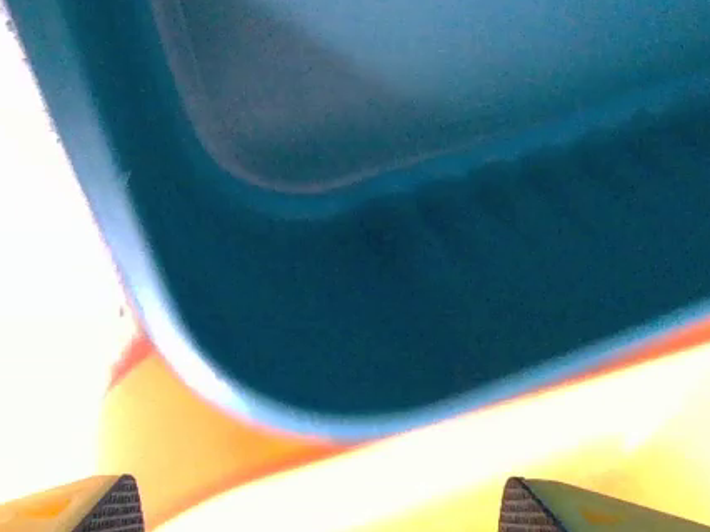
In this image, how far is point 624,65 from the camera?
17.6 cm

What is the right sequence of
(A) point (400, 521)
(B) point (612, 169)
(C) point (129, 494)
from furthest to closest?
(A) point (400, 521) → (B) point (612, 169) → (C) point (129, 494)

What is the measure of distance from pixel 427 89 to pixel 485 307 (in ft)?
0.18

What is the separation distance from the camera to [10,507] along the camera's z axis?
0.07 meters

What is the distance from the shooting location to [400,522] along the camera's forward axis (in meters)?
0.27

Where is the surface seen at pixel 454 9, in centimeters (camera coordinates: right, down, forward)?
(2.2, -5.8, 14.9)

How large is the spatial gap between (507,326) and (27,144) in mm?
105

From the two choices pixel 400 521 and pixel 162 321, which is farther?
pixel 400 521

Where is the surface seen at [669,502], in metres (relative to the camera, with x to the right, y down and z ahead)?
(0.131, 0.099, 0.278)

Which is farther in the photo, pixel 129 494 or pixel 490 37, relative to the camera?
pixel 490 37

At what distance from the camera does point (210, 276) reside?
0.403 ft

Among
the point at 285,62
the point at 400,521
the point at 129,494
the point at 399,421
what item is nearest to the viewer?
the point at 129,494

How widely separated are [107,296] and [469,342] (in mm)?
88

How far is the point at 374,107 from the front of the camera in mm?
155

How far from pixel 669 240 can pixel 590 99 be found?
0.05 meters

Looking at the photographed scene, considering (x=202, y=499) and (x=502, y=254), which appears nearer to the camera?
(x=202, y=499)

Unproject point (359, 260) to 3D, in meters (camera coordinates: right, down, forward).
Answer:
(0.001, -0.001, 0.150)

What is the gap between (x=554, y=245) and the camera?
0.15 metres

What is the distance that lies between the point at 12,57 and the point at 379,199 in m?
0.09

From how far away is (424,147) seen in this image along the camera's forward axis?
16.6 cm

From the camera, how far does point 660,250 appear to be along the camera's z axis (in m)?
0.15

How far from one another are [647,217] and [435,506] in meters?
0.16

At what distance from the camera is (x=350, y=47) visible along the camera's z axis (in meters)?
0.14
